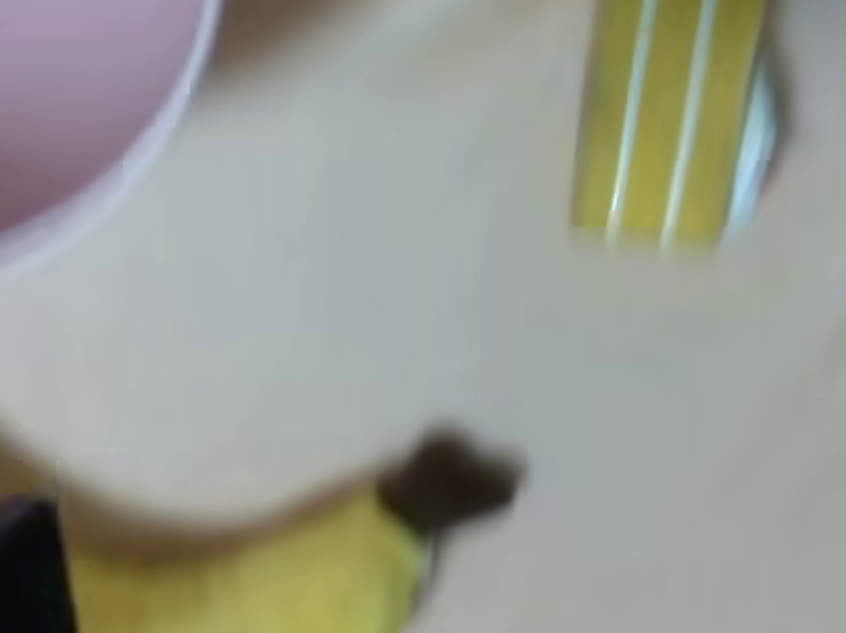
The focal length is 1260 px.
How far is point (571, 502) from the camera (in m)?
0.313
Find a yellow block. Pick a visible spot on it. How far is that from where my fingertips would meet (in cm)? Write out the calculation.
Where the fingertips would meet: at (569, 575), depth ≈ 12.4 cm
Yellow block: at (678, 136), depth ≈ 25.8 cm
Ahead = object depth − fingertip depth = 25.8 − 12.4 = 13.4 cm
Right of the fingertips ≈ 2.6 cm
Down from the fingertips ≈ -5.7 cm
Distance = √(ahead² + right² + down²) = √(13.4² + 2.6² + (-5.7)²) = 14.8 cm
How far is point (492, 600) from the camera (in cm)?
32.1
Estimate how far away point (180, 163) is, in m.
0.286
